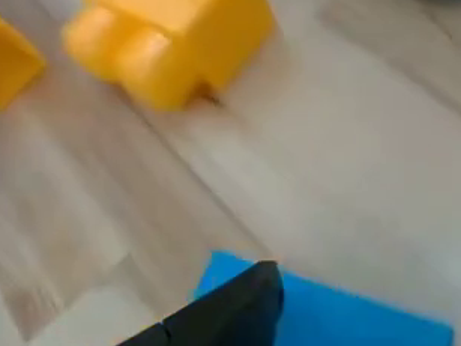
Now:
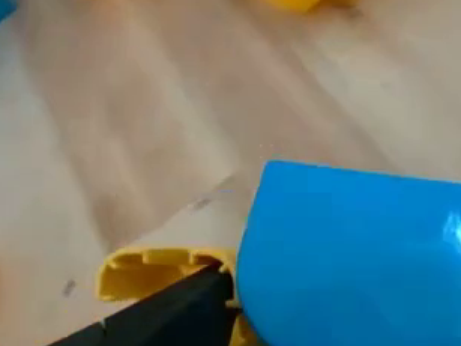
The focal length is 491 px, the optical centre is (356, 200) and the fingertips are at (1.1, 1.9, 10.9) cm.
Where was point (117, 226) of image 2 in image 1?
[32, 314]
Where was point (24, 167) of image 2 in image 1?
out of view
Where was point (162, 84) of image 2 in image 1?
[62, 183]
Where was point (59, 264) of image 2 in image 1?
out of view
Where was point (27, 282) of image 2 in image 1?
out of view
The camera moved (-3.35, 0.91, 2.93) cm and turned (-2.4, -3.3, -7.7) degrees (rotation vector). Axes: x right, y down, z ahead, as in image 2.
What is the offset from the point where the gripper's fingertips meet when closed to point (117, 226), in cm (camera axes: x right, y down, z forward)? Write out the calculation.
Match in image 1: (32, 314)
Lens distortion: small
Corrected for the turn = (32, 314) rotated by (2.4, 3.3, 7.7) degrees = (63, 248)
Parallax in x = 63 - 117 = -54 px
Pixels from centre = 63 - 356 = -293 px
Depth = (focal length * move right - pixels from centre * move ahead) / parallax = (491 * (-3.35) - (-293) * 2.93) / (-54) = (-1644.85 - (-858.49)) / (-54) = -786.36 / (-54) = 14.6 cm
Right of the camera = (x - centre x) * depth / focal length = (117 - 356) * 14.6 / 491 = -7.1 cm
Down from the camera = (y - centre y) * depth / focal length = (226 - 200) * 14.6 / 491 = 0.8 cm
Offset = (right, down, depth) - fingertips = (-7.1, 0.8, 14.6) - (1.1, 1.9, 10.9) = (-8.2, -1.1, 3.7) cm
Between the fingers? no
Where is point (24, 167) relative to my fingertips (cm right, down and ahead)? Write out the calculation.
Match in image 1: out of view, so can't triangulate
Depth by eye ~ 15.0 cm
Right of the camera = (x - centre x) * depth / focal length = (24 - 356) * 15.0 / 491 = -10.1 cm
Down from the camera = (y - centre y) * depth / focal length = (167 - 200) * 15.0 / 491 = -1.0 cm
Offset = (right, down, depth) - fingertips = (-10.1, -1.0, 15.0) - (1.1, 1.9, 10.9) = (-11.2, -2.9, 4.1) cm
Between the fingers? no
